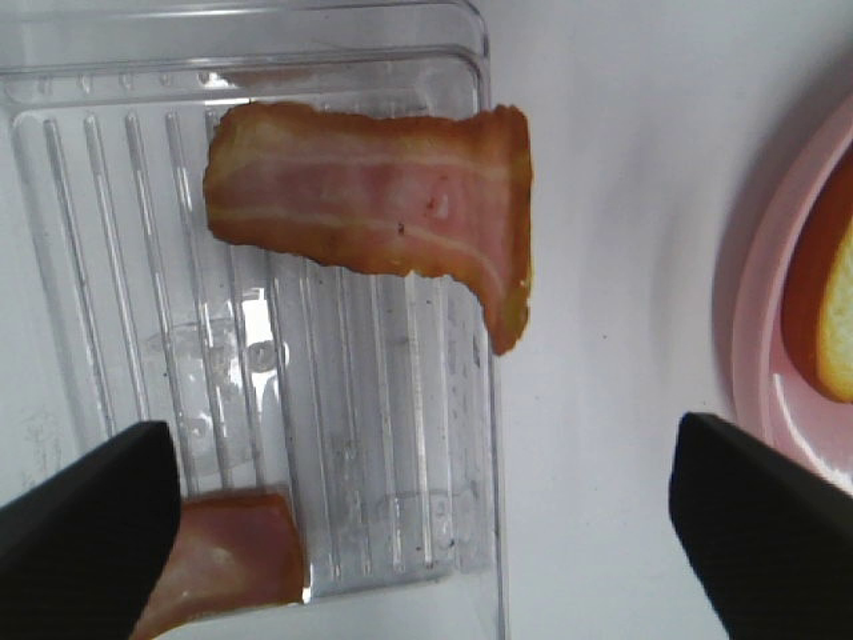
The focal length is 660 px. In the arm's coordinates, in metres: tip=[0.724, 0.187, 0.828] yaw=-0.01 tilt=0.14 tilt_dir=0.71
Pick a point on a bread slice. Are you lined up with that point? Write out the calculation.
Bread slice: pixel (819, 286)
Spot straight below the gripper: (387, 305)
Offset right in the image ~ 0.138 m
Offset up in the image ~ 0.009 m
Image right, in the arm's axes = (cos(yaw), sin(yaw)) = (cos(-0.01), sin(-0.01)) = (1.000, -0.010)
Image up, in the arm's axes = (-sin(yaw), cos(yaw)) = (0.010, 1.000)
Move = offset right * image right + offset up * image up = 0.138 * (1.000, -0.010) + 0.009 * (0.010, 1.000) = (0.138, 0.008) m
Target = tip + move = (0.724, 0.187) + (0.138, 0.008) = (0.862, 0.195) m
Length of the move = sqrt(0.138**2 + 0.008**2) = 0.138 m
Lined up (within 0.02 m)? 0.138 >= 0.02, so no
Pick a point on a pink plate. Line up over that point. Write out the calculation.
Pink plate: pixel (780, 410)
Spot straight below the gripper: (387, 305)
Offset right in the image ~ 0.139 m
Offset up in the image ~ -0.039 m
Image right, in the arm's axes = (cos(yaw), sin(yaw)) = (cos(-0.01), sin(-0.01)) = (1.000, -0.010)
Image up, in the arm's axes = (-sin(yaw), cos(yaw)) = (0.010, 1.000)
Move = offset right * image right + offset up * image up = 0.139 * (1.000, -0.010) + (-0.039) * (0.010, 1.000) = (0.139, -0.040) m
Target = tip + move = (0.724, 0.187) + (0.139, -0.040) = (0.863, 0.147) m
Length of the move = sqrt(0.139**2 + (-0.040)**2) = 0.145 m
Lined up already (within 0.02 m)? 0.145 >= 0.02, so no
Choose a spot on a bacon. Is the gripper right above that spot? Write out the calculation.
Bacon: pixel (235, 559)
Spot straight below the gripper: (387, 305)
Offset right in the image ~ -0.051 m
Offset up in the image ~ -0.086 m
Image right, in the arm's axes = (cos(yaw), sin(yaw)) = (cos(-0.01), sin(-0.01)) = (1.000, -0.010)
Image up, in the arm's axes = (-sin(yaw), cos(yaw)) = (0.010, 1.000)
Move = offset right * image right + offset up * image up = -0.051 * (1.000, -0.010) + (-0.086) * (0.010, 1.000) = (-0.052, -0.085) m
Target = tip + move = (0.724, 0.187) + (-0.052, -0.085) = (0.672, 0.102) m
Length of the move = sqrt((-0.052)**2 + (-0.085)**2) = 0.100 m
Lined up (within 0.02 m)? 0.100 >= 0.02, so no
